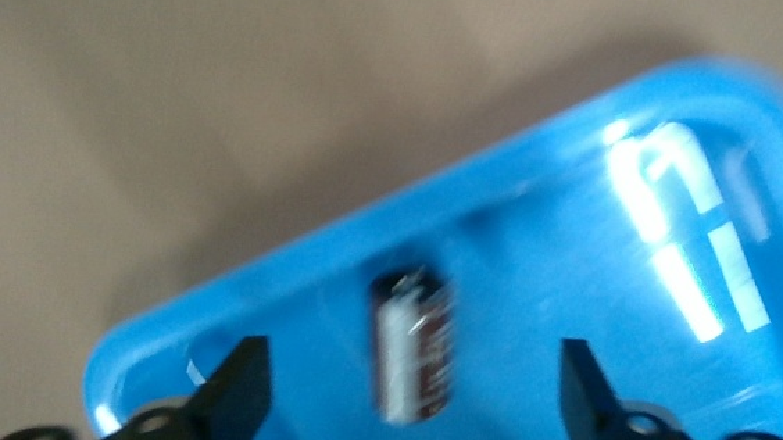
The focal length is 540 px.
Q1. How long is the capacitor, measured along its longest visible side in inches? Digits only.
A1. 2.4

Q2. 0.7 in of clearance, enough for the capacitor? (Y/N)
A2. N.

Q3. From this vantage point, how far off is the capacitor in inches? Digits only.
A3. 7.7

